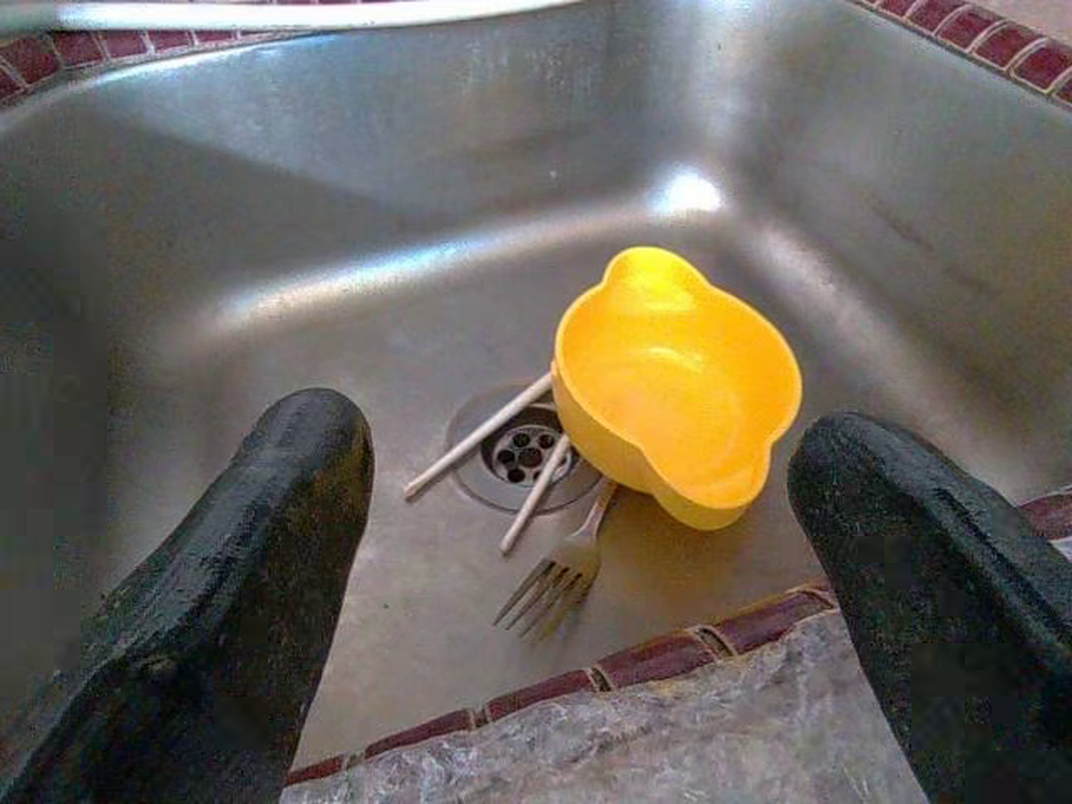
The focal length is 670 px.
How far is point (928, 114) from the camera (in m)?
0.29
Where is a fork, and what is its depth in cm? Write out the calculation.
Position in the image: (556, 587)
Edge pixels: (552, 552), (591, 583)
Size in the image = sqrt((591 - 552)^2 + (583 - 552)^2) = 50 px
Real size: about 2.2 cm
Depth = focal length * real size / size in the image = 670 * 2.2 / 50 = 29.5 cm
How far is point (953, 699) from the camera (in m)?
0.07
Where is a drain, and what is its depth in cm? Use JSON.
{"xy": [508, 461], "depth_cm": 32.7}
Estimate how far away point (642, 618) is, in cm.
27.7
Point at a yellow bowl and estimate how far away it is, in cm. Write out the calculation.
Position in the image: (675, 381)
Edge pixels: (567, 311), (770, 456)
Size in the image = sqrt((770 - 567)^2 + (456 - 311)^2) = 249 px
Real size: about 10.3 cm
Depth = focal length * real size / size in the image = 670 * 10.3 / 249 = 27.7 cm
